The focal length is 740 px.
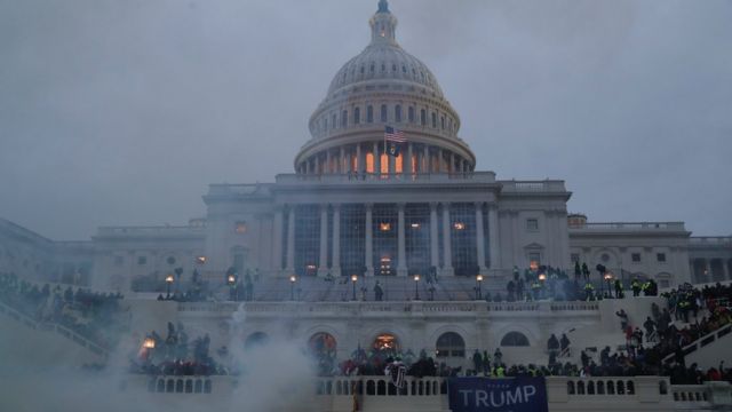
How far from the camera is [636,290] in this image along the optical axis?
4275 centimetres

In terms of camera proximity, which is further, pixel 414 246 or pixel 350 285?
pixel 414 246

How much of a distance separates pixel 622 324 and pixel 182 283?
35.1 metres

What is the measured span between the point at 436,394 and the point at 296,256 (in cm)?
4596

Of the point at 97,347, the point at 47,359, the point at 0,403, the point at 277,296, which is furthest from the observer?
the point at 277,296

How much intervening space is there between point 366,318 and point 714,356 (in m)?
17.4

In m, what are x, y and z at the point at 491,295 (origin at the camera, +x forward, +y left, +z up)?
(51.19, -8.72, -6.25)

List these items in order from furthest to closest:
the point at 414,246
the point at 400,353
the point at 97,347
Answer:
the point at 414,246, the point at 400,353, the point at 97,347

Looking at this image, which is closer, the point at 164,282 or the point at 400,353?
the point at 400,353

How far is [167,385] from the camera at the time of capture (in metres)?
24.2

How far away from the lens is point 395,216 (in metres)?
70.8

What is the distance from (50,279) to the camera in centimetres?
7300

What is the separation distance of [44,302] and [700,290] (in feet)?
110

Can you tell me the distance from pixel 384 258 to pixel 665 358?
133 ft

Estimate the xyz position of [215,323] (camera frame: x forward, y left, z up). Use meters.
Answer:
(40.38, 8.26, -6.44)

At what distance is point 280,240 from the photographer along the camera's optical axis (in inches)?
2751

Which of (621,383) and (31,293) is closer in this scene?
(621,383)

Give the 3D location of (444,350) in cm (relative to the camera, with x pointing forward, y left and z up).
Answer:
(4028, -429, -793)

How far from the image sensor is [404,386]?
80.4ft

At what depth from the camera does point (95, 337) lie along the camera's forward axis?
3319cm

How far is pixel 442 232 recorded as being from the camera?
69.7 m

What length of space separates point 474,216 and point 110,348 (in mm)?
44252

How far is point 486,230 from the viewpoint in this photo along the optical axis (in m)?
70.1
